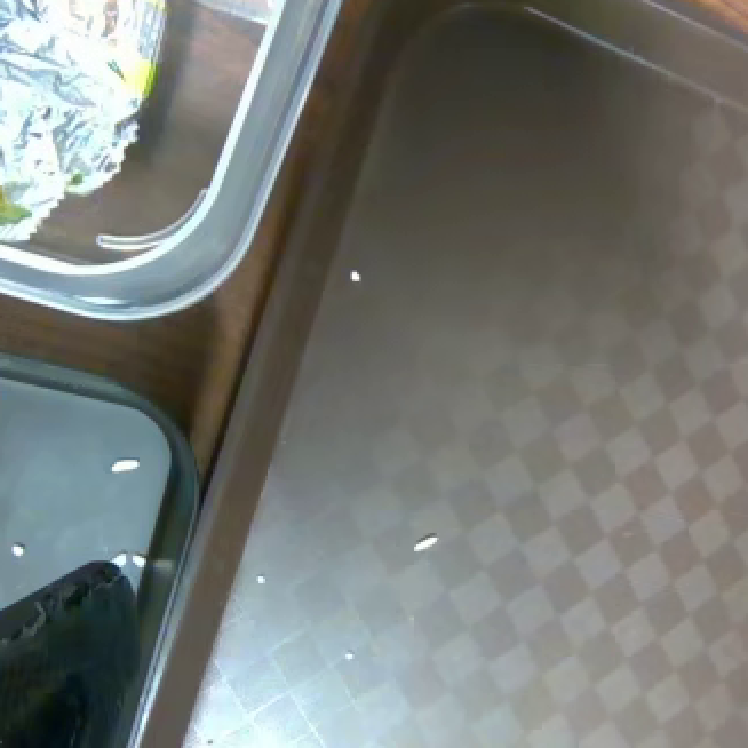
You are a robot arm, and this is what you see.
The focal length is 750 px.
| the brown tray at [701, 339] left/right of gripper | right |
